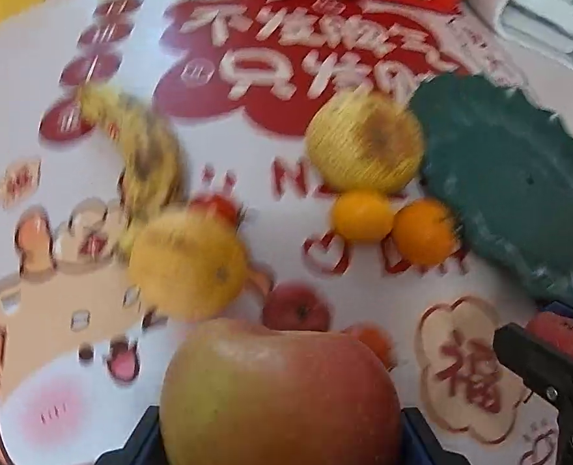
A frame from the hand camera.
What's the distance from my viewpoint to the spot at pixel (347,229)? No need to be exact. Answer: 222 millimeters
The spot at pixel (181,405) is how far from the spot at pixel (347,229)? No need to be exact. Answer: 159 millimeters
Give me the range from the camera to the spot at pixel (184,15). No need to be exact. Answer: 368 millimeters
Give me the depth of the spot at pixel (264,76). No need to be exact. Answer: 317 millimeters
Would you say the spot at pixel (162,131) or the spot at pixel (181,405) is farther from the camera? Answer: the spot at pixel (162,131)
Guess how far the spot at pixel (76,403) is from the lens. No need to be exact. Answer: 166 millimeters
